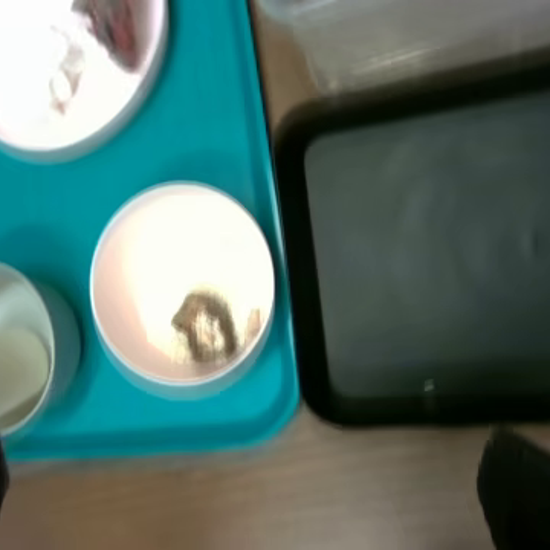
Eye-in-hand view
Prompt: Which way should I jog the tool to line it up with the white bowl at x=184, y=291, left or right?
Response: Left.

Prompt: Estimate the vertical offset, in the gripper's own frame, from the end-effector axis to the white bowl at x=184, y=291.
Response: Down by 0.075 m.

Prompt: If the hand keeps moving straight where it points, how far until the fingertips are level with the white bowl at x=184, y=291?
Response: 0.220 m.

